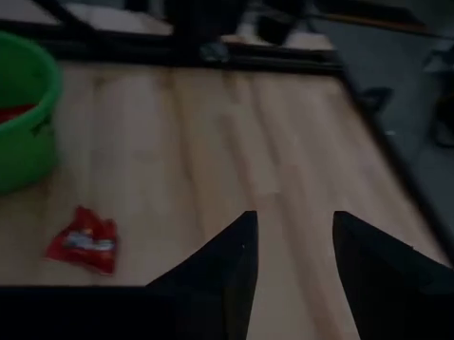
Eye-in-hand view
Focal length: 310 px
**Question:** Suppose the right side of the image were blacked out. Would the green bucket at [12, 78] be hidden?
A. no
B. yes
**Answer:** A

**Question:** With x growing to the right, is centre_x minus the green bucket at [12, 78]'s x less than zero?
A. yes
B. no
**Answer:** B

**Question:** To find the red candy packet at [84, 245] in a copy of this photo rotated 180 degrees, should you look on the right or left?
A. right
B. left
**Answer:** A

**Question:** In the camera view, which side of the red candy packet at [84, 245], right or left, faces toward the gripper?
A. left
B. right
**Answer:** B

